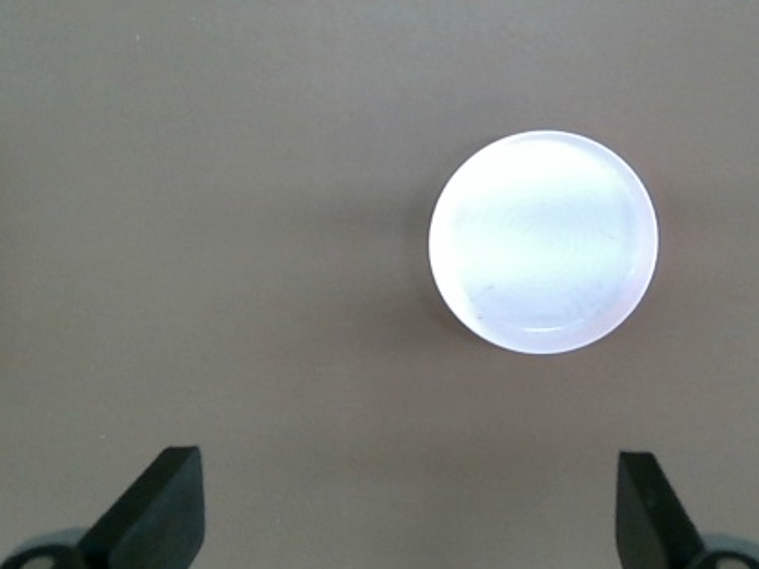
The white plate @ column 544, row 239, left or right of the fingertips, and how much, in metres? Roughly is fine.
0.08 m to the right
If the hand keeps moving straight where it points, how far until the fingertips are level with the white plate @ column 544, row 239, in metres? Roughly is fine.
0.42 m
